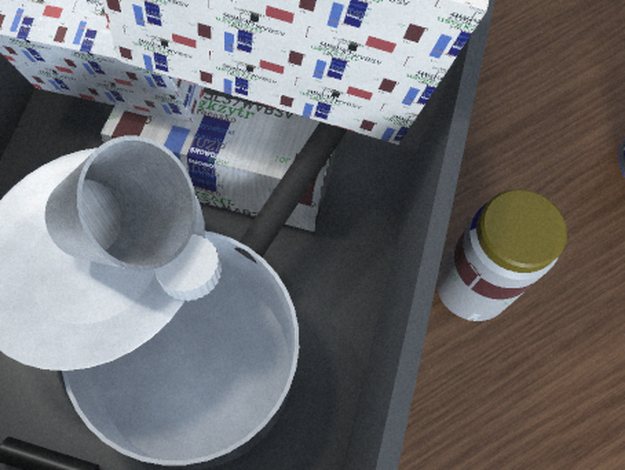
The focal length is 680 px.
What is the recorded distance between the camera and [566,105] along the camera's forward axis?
2.244 feet

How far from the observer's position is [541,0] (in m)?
0.732

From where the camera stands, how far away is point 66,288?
0.485 meters

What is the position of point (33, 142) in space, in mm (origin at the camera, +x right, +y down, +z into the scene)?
(-269, -89, 638)

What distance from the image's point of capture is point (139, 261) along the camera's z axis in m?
0.436

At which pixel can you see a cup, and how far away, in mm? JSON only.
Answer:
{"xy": [124, 206], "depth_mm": 488}

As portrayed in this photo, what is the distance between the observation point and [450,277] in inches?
21.93

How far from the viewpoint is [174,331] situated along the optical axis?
1.878 feet

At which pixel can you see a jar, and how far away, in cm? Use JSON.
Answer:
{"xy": [501, 254], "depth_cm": 47.2}

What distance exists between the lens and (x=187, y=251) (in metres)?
0.453

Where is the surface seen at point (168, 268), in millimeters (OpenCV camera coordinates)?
(-96, 22, 447)

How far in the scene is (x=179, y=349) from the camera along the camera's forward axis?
56.7 cm

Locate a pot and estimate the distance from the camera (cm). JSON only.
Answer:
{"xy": [211, 350], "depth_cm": 56.8}
